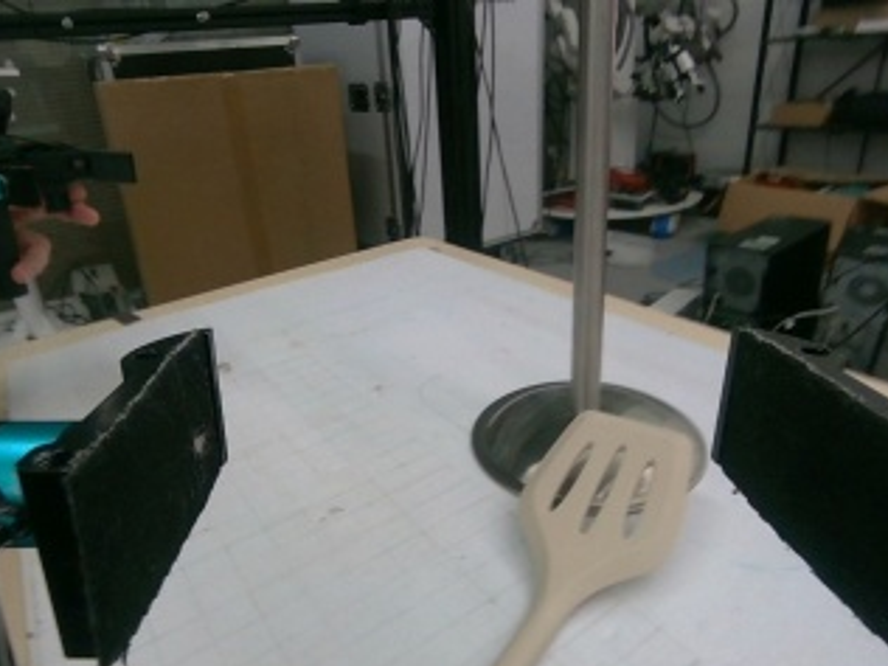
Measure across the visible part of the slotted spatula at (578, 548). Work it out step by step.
True size ≈ 6.1 cm
Edges: (527, 539), (658, 562)
Size in pixels = √((658 - 527)² + (562 - 539)²) = 133 px
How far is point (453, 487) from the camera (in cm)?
37.2
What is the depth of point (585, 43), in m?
0.31
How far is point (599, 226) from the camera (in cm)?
33.9
